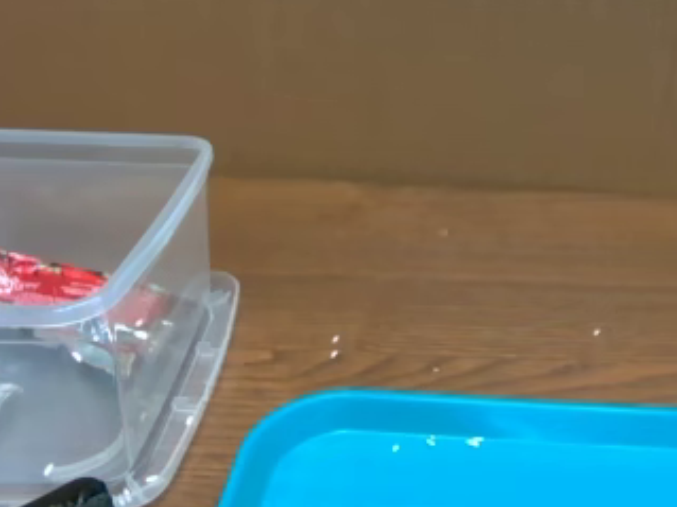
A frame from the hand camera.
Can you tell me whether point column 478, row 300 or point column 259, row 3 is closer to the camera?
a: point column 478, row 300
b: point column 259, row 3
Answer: a
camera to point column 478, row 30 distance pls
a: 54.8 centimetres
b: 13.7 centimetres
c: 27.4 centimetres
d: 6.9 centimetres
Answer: a
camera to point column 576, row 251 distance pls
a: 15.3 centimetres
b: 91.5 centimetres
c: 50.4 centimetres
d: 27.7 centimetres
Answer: c
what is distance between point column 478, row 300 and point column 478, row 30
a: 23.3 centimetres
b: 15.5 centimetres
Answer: a
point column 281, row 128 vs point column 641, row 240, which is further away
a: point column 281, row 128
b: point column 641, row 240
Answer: a
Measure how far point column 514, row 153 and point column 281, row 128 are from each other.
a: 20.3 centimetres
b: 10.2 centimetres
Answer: a
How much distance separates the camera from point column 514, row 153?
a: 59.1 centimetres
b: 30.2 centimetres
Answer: a
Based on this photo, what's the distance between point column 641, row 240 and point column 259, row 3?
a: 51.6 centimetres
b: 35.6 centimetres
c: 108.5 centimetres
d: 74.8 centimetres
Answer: b
